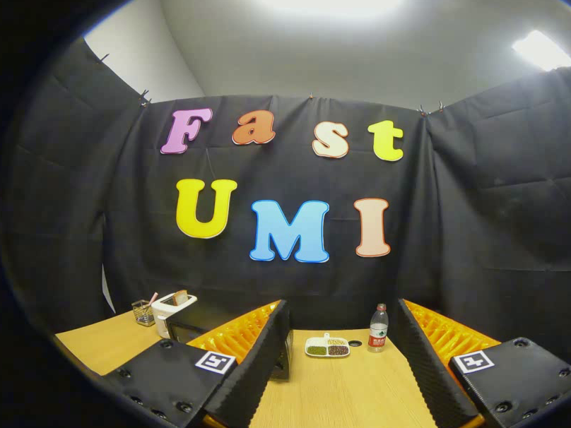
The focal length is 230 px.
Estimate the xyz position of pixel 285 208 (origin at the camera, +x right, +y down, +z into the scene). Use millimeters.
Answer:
(-3, -26, 1012)

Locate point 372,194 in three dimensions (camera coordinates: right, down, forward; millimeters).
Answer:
(392, -103, 993)

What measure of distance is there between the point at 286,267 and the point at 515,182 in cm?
93.6

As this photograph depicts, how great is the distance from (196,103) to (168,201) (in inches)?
28.35

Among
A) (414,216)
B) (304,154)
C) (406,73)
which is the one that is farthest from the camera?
(406,73)

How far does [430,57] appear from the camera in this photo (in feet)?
4.937

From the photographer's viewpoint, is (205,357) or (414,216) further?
(414,216)

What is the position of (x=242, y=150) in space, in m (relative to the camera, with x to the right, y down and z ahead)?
(-0.230, -0.357, 1.106)

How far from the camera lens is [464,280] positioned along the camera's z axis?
58.0 centimetres

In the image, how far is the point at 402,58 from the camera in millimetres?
1660

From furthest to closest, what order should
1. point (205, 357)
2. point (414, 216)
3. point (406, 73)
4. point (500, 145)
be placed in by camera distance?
point (406, 73)
point (414, 216)
point (500, 145)
point (205, 357)

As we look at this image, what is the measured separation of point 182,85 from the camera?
7.553 feet

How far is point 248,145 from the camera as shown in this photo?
1.110 metres

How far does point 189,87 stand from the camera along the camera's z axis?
97.86 inches

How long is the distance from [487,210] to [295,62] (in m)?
2.575

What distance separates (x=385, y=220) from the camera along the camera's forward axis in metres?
0.959

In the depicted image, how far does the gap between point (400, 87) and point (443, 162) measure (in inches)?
76.36

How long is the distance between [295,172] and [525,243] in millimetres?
960

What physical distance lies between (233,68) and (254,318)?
10.333 feet

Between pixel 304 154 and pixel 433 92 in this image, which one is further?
pixel 433 92

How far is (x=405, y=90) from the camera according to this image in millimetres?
2062

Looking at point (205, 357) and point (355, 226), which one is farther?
point (355, 226)

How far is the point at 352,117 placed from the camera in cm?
111.1
